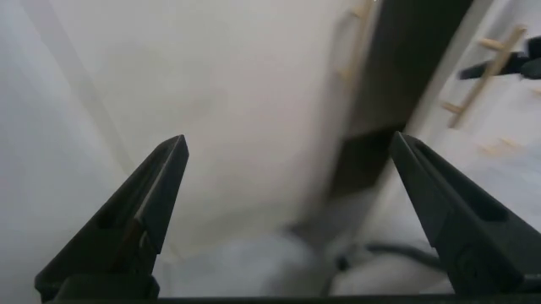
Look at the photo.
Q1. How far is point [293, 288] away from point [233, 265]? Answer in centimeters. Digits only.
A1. 18.6

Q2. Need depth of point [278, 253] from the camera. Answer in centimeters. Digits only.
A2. 85.2

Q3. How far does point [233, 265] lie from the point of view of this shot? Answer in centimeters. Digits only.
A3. 81.5

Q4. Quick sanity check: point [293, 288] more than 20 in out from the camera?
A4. Yes.

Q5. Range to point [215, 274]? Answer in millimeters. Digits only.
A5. 801

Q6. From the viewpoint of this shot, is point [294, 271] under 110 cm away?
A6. Yes.

